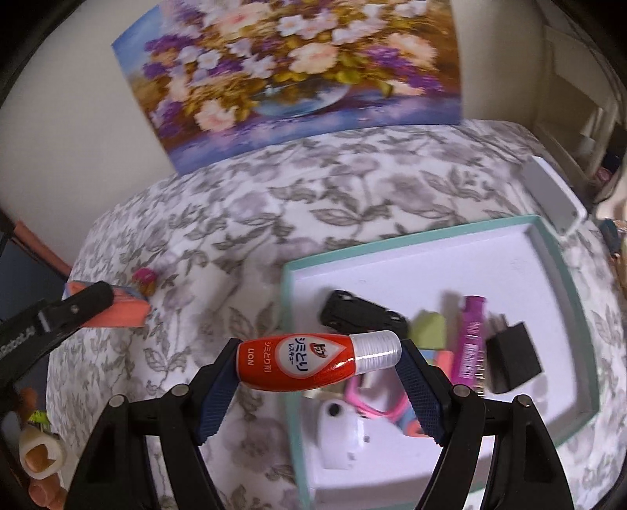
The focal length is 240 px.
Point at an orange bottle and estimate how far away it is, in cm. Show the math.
Pixel: (299, 362)
Opposite edges: (317, 333), (319, 387)
Span in the image = sqrt((319 - 317)**2 + (387 - 333)**2) = 54 px
Physical span ~ 2.3 cm
Distance from the camera = focal length * physical span / span in the image = 240 * 2.3 / 54 = 10.2 cm
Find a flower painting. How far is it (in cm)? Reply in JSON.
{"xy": [225, 78], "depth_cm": 28.0}
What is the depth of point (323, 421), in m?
0.143
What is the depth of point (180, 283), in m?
0.289
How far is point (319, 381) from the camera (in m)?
0.095
